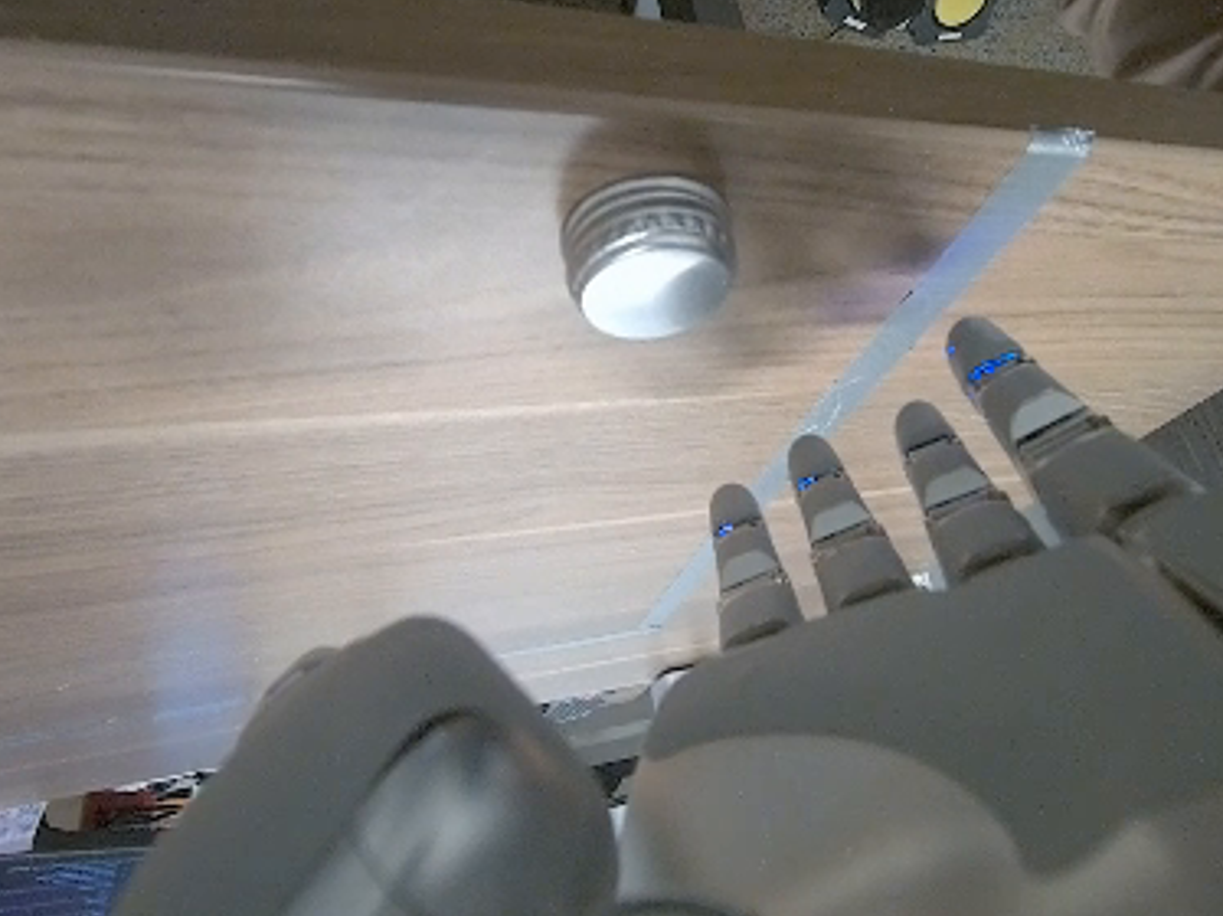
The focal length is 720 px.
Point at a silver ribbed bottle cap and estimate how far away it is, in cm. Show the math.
Position in the image: (645, 260)
Edge pixels: (566, 273), (730, 243)
Size in the image = √((730 − 566)² + (273 − 243)²) = 167 px
Physical size ≈ 3.6 cm
Distance = focal length × physical size / size in the image = 720 × 3.6 / 167 = 15.5 cm
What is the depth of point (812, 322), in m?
0.218
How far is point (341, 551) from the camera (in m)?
0.290
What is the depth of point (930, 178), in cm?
17.2
